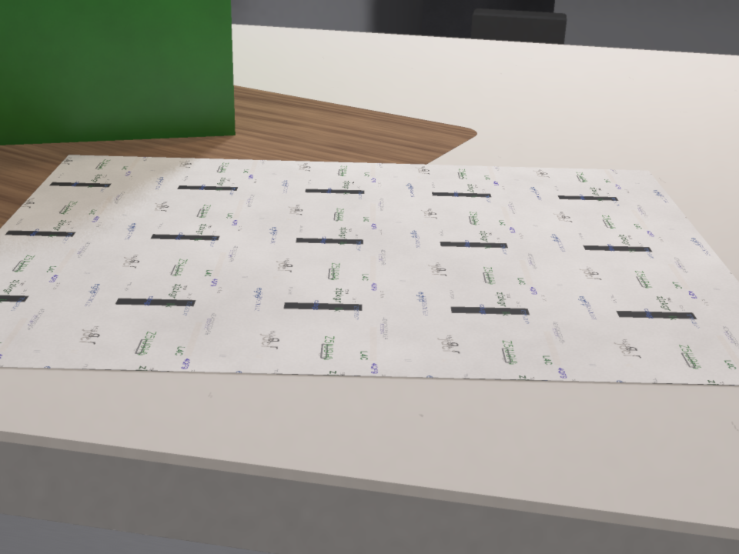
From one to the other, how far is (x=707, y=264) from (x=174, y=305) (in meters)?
0.211

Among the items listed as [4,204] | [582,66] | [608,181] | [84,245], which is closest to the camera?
[84,245]

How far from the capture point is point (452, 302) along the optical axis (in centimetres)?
34.6

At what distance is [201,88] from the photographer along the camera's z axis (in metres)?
0.511

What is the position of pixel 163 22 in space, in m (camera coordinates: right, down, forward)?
(-0.106, -0.131, 0.492)

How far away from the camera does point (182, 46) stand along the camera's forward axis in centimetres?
49.9

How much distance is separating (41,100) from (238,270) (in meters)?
0.196

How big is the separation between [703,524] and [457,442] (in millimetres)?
68

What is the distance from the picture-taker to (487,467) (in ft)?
0.846

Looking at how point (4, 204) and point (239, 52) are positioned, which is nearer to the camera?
point (4, 204)

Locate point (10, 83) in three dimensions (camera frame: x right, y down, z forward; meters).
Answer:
(-0.183, -0.099, 0.487)

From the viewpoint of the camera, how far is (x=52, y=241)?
387 millimetres

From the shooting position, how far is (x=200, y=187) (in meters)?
0.449

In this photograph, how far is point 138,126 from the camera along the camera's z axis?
0.512 metres

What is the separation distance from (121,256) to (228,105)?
16.8 cm

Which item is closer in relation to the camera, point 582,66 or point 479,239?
point 479,239

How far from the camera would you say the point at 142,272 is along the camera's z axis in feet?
1.188

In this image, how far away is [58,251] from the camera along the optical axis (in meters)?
0.378

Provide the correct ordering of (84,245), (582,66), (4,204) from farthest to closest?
(582,66) → (4,204) → (84,245)

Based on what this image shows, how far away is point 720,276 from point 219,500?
0.721 feet

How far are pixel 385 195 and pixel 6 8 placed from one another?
211 millimetres

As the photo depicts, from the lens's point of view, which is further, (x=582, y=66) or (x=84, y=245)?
(x=582, y=66)

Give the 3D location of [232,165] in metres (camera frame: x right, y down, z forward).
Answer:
(-0.069, -0.056, 0.479)
